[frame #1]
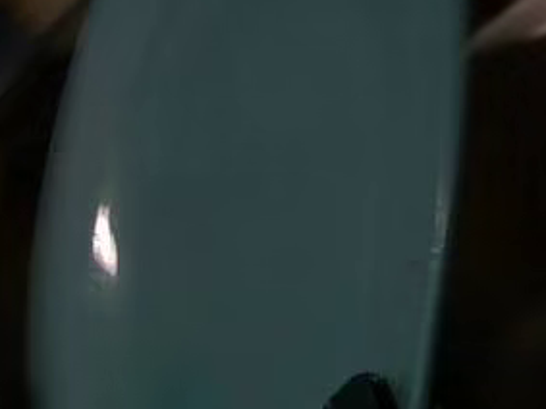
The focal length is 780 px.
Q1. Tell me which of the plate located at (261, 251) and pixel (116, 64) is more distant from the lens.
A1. Pixel (116, 64).

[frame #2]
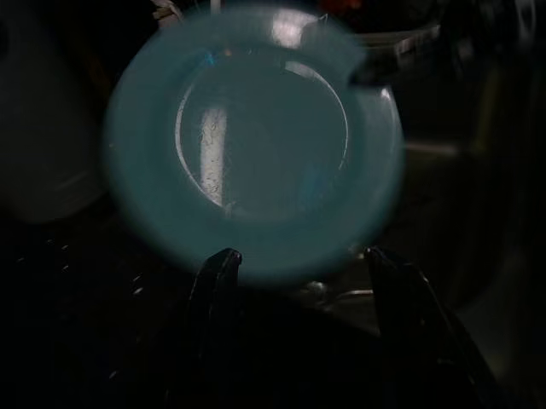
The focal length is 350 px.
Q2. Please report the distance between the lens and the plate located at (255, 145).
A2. It's roughly 9.0 in from the lens.

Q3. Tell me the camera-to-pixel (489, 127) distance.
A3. I'd say 20.0 in.

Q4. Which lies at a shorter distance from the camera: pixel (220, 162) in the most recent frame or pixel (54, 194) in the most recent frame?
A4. Pixel (220, 162) in the most recent frame, by the look of it.

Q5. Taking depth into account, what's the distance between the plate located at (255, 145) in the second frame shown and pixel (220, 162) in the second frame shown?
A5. They're about 1.0 in apart.

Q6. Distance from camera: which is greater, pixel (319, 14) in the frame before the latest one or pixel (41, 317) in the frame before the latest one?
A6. Pixel (41, 317) in the frame before the latest one, it's more distant.

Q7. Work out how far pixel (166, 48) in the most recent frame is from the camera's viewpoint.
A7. It's 9.1 in away.

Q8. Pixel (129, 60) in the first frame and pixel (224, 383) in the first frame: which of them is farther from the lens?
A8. The farther one is pixel (129, 60) in the first frame.

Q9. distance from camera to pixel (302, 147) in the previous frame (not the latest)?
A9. Roughly 6.0 in.

